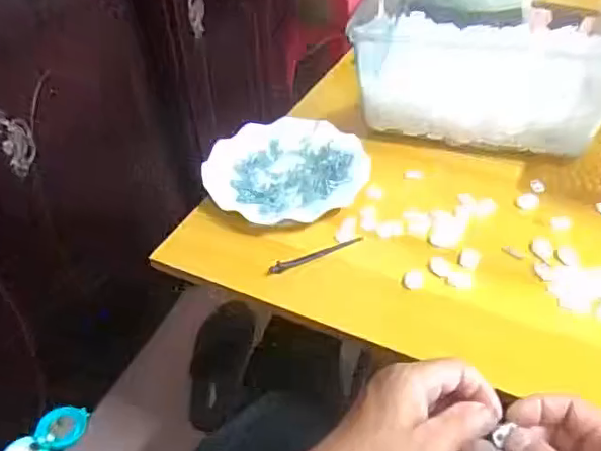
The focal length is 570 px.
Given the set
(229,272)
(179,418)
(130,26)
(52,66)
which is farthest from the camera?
(179,418)

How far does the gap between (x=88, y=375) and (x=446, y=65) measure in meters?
0.713

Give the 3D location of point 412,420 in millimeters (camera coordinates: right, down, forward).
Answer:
(70, 121, 354)

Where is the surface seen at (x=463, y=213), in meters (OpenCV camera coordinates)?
(0.172, -0.012, 0.597)

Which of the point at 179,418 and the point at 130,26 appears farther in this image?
the point at 179,418

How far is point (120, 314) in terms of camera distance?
95.1cm

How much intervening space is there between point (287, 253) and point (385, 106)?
24.5 centimetres

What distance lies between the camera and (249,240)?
0.575 metres

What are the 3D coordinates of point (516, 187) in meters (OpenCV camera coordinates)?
(0.244, -0.043, 0.642)

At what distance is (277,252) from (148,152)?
43.2 cm

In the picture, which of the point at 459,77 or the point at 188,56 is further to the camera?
the point at 188,56

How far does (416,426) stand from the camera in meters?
0.354

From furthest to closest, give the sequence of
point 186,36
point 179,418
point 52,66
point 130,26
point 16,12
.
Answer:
point 179,418
point 186,36
point 130,26
point 52,66
point 16,12

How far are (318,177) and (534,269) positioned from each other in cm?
25.0

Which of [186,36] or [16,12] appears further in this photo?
[186,36]

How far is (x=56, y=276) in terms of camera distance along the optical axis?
2.625 ft

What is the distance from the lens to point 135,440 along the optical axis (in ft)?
3.208

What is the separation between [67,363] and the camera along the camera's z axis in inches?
33.61

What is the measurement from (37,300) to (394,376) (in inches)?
23.13

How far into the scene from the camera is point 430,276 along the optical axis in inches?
21.26

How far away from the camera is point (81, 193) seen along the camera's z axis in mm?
812

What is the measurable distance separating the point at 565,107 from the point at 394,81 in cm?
20.1

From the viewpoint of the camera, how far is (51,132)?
738mm
